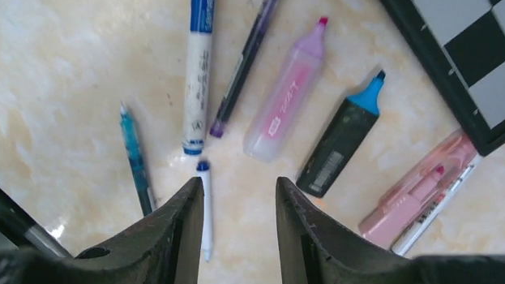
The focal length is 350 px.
L/R offset from the jaws to the white pen seen at (203, 165) (cm; count right as positive) = -2.9
the purple pen seen at (243, 65) forward separation from fingertips along the tool axis (cm) = 10.0
the blue marker seen at (129, 131) ahead of fingertips along the gripper's pointing direction (cm) = 7.5
range to the pink highlighter seen at (301, 71) from gripper tips (cm) = 10.4
the blue marker seen at (129, 131) lateral displacement from the gripper axis (cm; use signs: + is right) = -7.7
fingertip approach distance the white pen seen at (203, 165) (cm) = 6.6
